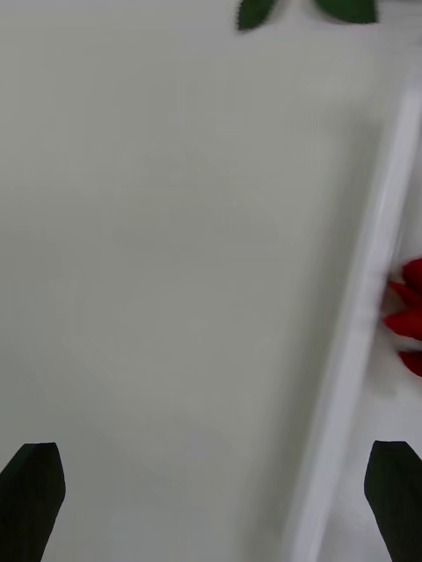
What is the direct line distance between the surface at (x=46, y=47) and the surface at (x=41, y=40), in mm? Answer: 11 mm
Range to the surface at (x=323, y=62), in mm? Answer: 245 mm
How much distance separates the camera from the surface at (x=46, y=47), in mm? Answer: 320 mm
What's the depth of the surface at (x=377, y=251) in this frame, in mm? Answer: 217 mm
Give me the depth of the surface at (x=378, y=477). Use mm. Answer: 90 mm
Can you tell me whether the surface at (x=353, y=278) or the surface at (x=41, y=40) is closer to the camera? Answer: the surface at (x=353, y=278)
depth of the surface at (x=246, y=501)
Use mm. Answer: 223 mm
